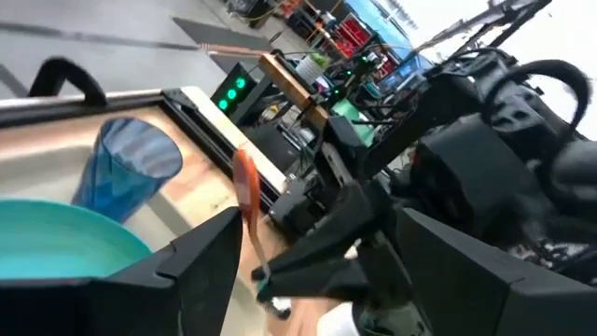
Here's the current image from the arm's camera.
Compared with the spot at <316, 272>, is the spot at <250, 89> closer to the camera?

no

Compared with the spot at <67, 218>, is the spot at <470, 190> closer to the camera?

yes

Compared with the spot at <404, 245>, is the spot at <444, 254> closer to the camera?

yes

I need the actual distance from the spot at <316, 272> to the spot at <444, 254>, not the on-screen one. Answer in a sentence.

It comes to 11.0 cm.

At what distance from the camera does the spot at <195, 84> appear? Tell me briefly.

276.3 cm, roughly.

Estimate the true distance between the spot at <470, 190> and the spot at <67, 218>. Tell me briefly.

Approximately 36.1 cm.

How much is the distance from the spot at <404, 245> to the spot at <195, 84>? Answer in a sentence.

It comes to 295.7 cm.

